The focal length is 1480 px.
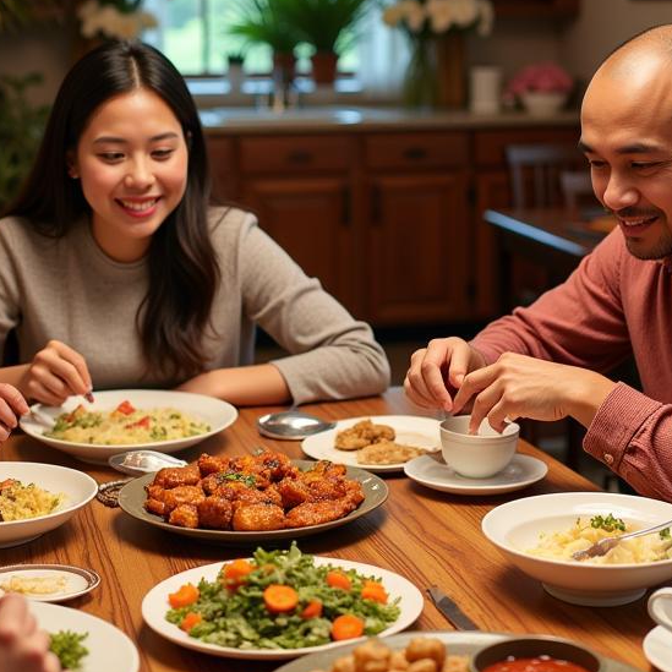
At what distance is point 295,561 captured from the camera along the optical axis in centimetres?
161

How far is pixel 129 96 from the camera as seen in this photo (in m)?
2.68

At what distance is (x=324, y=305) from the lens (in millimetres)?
2799

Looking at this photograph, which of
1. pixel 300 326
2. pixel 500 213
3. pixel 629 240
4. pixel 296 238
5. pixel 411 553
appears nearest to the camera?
pixel 411 553

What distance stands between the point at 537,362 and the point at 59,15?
5005mm

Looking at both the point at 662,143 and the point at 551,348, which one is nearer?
the point at 662,143

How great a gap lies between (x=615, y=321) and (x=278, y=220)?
4155 mm

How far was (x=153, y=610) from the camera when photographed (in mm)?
1551

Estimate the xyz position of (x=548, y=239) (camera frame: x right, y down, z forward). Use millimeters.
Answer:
(610, -277, 4248)

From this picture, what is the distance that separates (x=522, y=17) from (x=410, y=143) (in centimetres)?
124

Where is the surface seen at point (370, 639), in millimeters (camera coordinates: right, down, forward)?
(31, 276, 1347)

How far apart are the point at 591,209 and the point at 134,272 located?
7.56ft

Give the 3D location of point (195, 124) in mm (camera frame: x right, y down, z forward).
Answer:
(-270, -406, 2819)

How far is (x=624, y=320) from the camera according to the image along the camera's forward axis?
2458 millimetres

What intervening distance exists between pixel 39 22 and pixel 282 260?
436cm

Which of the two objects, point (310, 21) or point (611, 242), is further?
point (310, 21)

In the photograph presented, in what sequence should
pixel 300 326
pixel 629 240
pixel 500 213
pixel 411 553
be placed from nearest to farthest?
pixel 411 553 < pixel 629 240 < pixel 300 326 < pixel 500 213

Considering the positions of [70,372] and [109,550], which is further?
[70,372]

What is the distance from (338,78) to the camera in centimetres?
741

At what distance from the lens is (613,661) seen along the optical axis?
1.37 m

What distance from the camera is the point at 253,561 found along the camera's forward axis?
1.60 meters

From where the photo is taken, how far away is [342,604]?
153cm

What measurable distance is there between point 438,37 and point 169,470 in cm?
542
